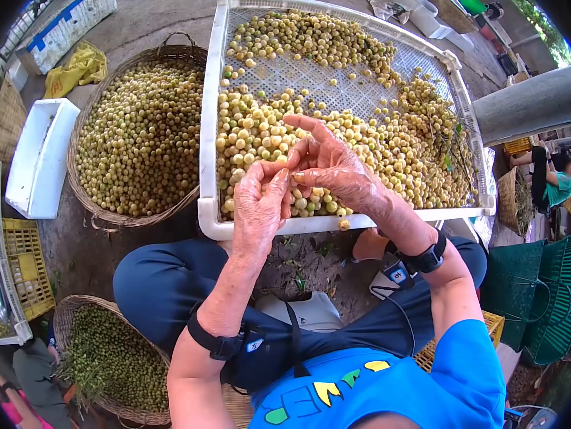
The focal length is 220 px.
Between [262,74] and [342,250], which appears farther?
[342,250]

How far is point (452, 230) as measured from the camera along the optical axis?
2.293ft

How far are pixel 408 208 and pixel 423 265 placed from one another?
0.286 feet

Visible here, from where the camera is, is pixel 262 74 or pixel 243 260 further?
pixel 262 74

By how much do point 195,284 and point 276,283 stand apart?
1.446ft

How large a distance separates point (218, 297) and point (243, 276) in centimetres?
4.0

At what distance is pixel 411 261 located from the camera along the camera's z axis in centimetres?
26.5

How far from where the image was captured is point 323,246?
0.72m

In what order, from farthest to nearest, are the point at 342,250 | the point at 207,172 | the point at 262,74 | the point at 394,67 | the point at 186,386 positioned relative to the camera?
the point at 342,250 → the point at 394,67 → the point at 262,74 → the point at 207,172 → the point at 186,386

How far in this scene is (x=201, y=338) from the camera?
21.7 cm

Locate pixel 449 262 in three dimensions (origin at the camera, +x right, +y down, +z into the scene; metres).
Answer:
(0.231, 0.065, 0.241)

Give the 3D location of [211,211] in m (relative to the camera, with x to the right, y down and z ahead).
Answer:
(-0.104, -0.004, 0.297)

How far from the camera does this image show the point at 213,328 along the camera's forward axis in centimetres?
21.6

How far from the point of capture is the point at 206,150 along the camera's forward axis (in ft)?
1.04

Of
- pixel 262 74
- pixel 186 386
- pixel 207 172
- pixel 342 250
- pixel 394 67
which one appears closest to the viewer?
pixel 186 386

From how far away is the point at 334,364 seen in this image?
0.949 feet

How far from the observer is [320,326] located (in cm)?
48.0

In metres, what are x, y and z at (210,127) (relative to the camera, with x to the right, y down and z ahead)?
(-0.121, -0.141, 0.321)

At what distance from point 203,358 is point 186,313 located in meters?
0.07

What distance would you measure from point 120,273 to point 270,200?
0.761 feet

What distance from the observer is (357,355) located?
304 mm

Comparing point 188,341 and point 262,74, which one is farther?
point 262,74

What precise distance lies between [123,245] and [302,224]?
619mm
